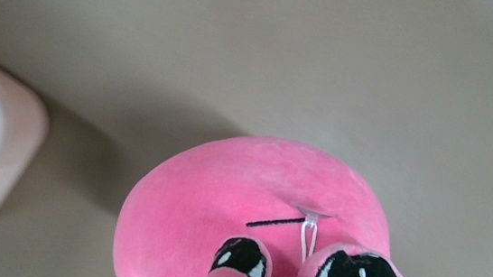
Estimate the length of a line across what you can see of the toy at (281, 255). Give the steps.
Physical span ≈ 16.0 cm
Endpoints: (115, 268), (388, 247)
Apparent span = √((388 − 115)² + (268 − 247)²) = 274 px
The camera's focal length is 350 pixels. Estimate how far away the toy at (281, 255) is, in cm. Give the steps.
Distance from the camera = focal length × physical span / apparent span = 350 × 16.0 / 274 = 20.4 cm
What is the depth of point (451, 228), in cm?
50.0
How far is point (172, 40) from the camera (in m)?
0.421
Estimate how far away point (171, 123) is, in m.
0.434
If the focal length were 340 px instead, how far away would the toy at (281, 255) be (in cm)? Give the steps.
Distance from the camera = focal length × physical span / apparent span = 340 × 16.0 / 274 = 19.9 cm
